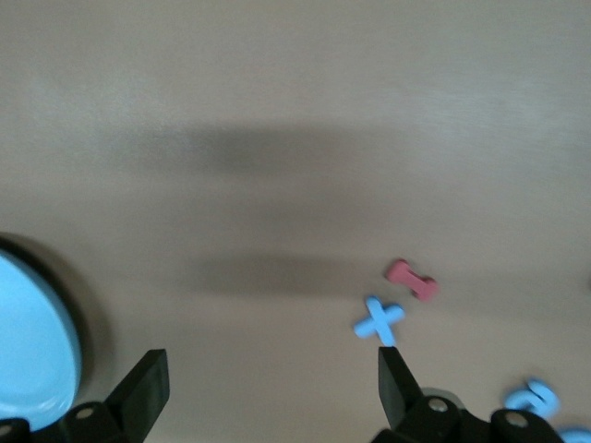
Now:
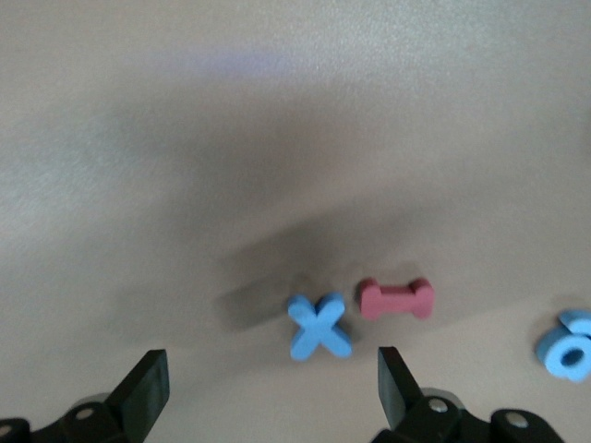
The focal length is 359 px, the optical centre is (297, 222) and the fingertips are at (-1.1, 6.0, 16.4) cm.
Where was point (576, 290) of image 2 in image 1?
[541, 364]
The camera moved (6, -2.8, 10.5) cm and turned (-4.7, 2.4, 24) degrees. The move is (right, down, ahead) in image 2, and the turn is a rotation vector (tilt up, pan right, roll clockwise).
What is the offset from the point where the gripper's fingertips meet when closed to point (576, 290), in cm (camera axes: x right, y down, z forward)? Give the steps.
Same point in image 1: (541, 364)
Lens distortion: small
With the camera's turn undone = (541, 364) rotated by (4.7, -2.4, -24) degrees = (545, 226)
Shift in y = 226 - 290 = -64 px
Pixels from centre = 226 - 222 = 4 px
Depth = (focal length · move down - pixels from centre · move ahead) / shift = (359 · (-2.8) - 4 · 10.5) / (-64) = (-1005.2 - 42) / (-64) = -1047.2 / (-64) = 16.4 cm
Right of the camera ≈ 12.9 cm
Down from the camera ≈ 3.1 cm
From the fingertips = (right, down, depth) - fingertips = (12.9, 3.1, 16.4) - (-1.1, 6.0, 16.4) = (14.0, -2.9, 0.0) cm
Between the fingers? no
